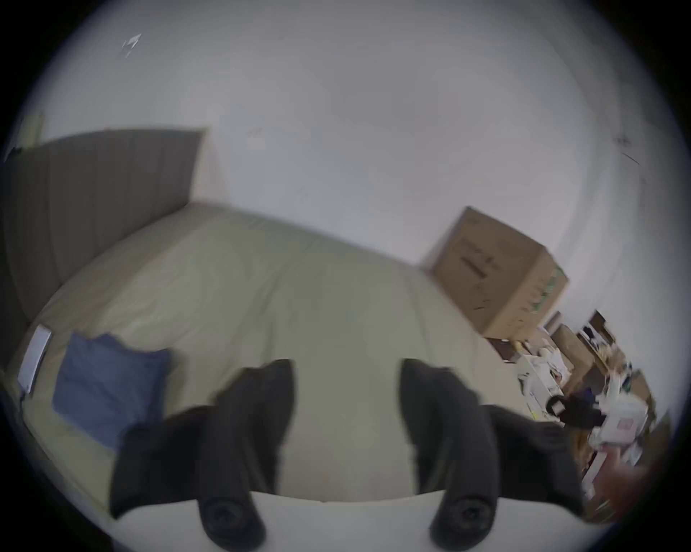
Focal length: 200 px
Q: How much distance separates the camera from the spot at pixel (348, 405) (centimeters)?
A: 34.2 cm
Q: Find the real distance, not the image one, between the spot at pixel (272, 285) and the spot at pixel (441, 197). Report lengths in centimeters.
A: 102.8 cm
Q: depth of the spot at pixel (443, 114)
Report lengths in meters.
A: 0.788 m
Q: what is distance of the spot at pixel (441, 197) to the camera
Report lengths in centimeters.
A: 104.9 cm
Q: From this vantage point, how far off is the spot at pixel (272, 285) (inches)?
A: 22.3 in
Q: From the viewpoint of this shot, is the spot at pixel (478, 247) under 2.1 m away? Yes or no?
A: yes
